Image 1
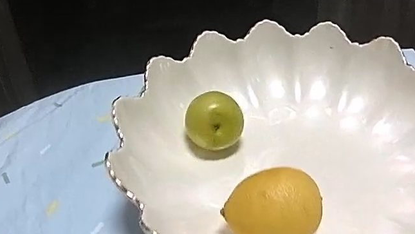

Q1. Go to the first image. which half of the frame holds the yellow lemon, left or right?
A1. right

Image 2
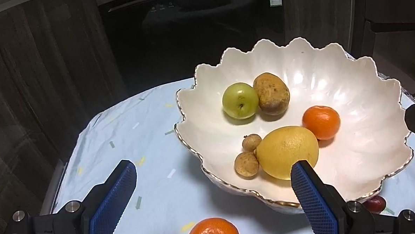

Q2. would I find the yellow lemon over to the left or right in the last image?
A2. right

